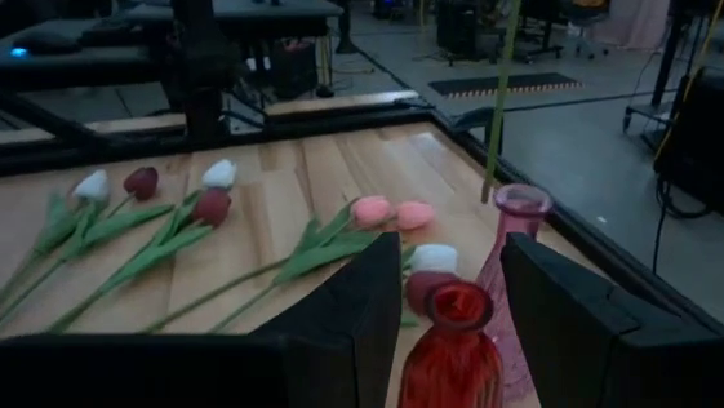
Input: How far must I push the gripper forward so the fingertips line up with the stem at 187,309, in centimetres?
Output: 18.9
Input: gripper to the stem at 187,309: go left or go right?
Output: left
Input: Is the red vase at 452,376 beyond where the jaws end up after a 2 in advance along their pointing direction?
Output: Yep
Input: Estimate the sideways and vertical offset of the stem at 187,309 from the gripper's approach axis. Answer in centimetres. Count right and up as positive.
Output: (-20.2, -16.9)
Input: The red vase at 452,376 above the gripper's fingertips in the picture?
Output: Nope
